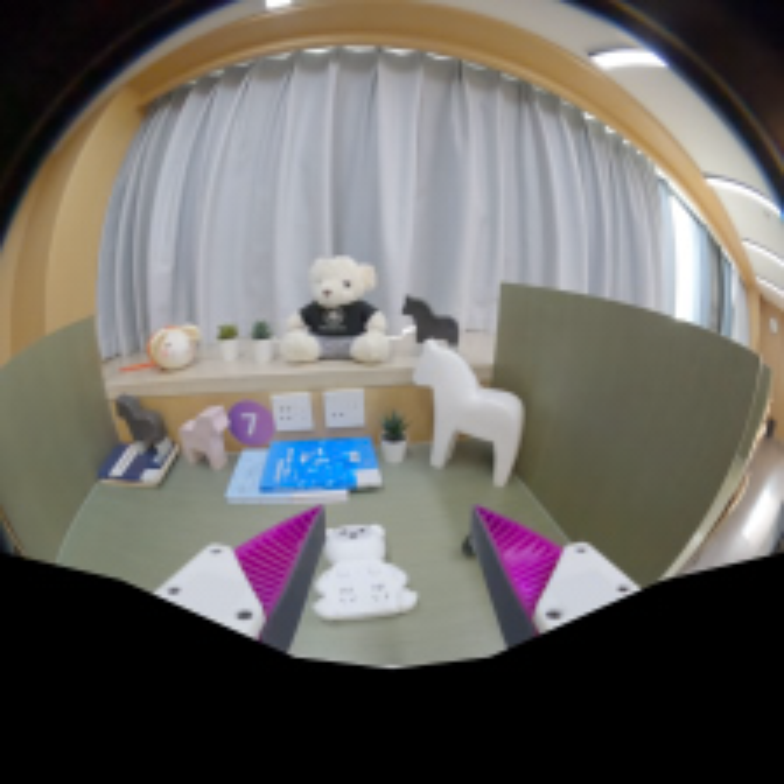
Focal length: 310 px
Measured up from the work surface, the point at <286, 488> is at 25 millimeters.
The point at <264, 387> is 164 millimeters above the work surface.
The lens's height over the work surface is 398 millimeters.
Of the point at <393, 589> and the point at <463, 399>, the point at <393, 589> is lower.
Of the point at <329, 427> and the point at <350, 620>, the point at <329, 427> is higher.
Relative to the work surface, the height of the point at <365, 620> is 0 millimeters.
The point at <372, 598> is 36 millimeters above the work surface.
